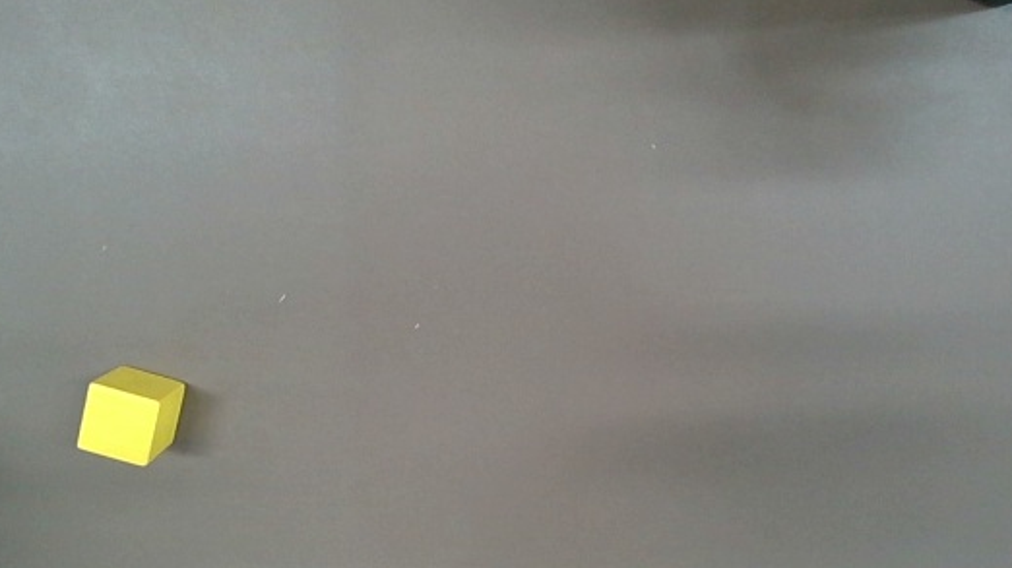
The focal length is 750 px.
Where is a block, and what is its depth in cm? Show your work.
Pixel: (130, 410)
Opposite edges: (119, 460), (141, 370)
Apparent size = √((141 − 119)² + (460 − 370)²) = 93 px
Physical size ≈ 6.6 cm
Distance from the camera = focal length × physical size / apparent size = 750 × 6.6 / 93 = 53.2 cm
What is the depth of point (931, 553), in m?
0.585
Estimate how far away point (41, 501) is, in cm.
56.9
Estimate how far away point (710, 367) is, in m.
0.554
